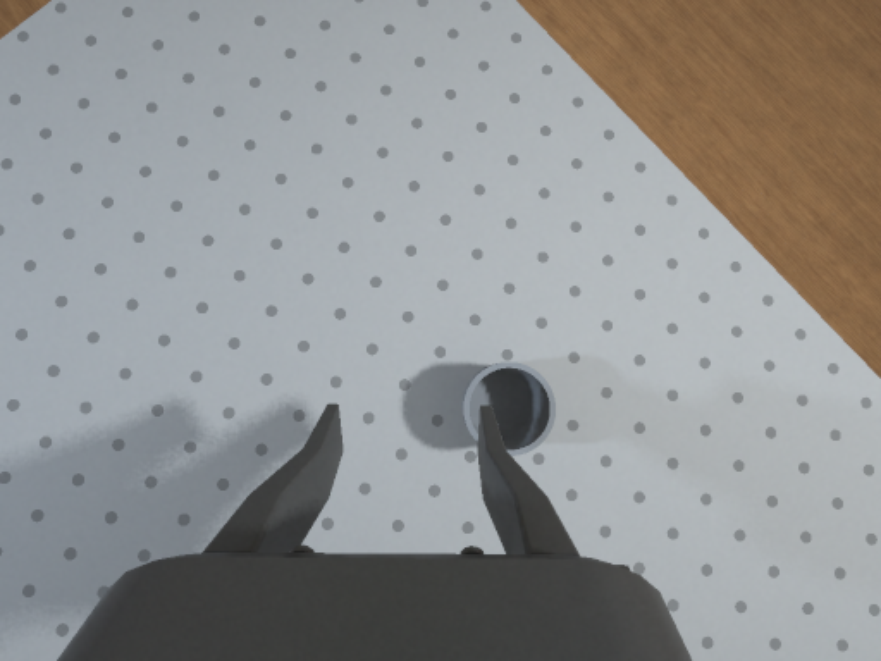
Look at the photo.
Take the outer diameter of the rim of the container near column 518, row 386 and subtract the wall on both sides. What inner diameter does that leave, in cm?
approximately 4 cm
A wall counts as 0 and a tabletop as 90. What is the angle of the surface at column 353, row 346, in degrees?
approximately 90°
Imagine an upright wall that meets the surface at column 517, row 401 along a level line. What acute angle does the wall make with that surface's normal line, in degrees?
approximately 0°
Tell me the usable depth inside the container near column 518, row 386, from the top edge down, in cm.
approximately 3 cm
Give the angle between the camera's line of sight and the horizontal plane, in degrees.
approximately 85°
